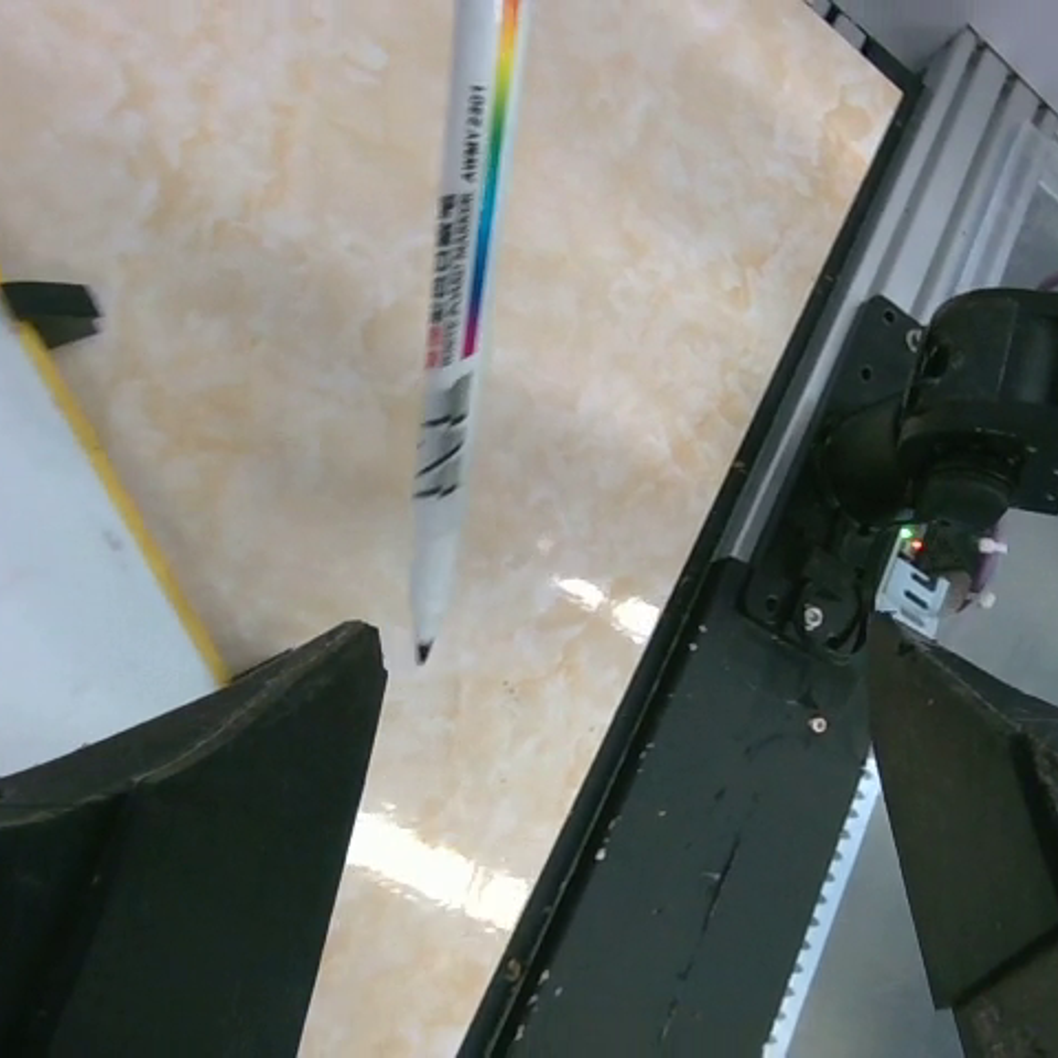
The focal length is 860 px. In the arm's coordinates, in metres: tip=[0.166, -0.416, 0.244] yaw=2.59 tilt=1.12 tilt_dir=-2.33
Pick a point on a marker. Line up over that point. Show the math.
Marker: at (481, 109)
Where the gripper would land: (402, 681)
Error right in the image ≈ -0.034 m (measured parallel to the ground, though from here the point appears right of the landing spot)
Error up in the image ≈ 0.078 m
Image right, in the arm's axes = (cos(yaw), sin(yaw)) = (cos(2.59), sin(2.59)) = (-0.852, 0.524)
Image up, in the arm's axes = (-sin(yaw), cos(yaw)) = (-0.524, -0.852)
Move = error right × image right + error up × image up = -0.034 × (-0.852, 0.524) + 0.078 × (-0.524, -0.852) = (-0.012, -0.084) m
New position = tip + move = (0.166, -0.416) + (-0.012, -0.084) = (0.154, -0.500) m
Distance to move = √((-0.012)² + (-0.084)²) = 0.085 m
Lined up before moving (within 0.02 m)? 0.085 ≥ 0.02, so no
